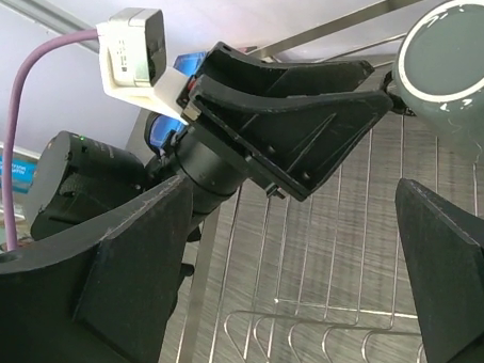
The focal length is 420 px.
If one arm comes in from the left edge of the photo and another from the right, which arm is nearer to the dark grey mug, left or right?
right
Nudging the dark grey mug sideways with fingers on its left side in the camera's view: away from the gripper or toward the gripper?
away from the gripper
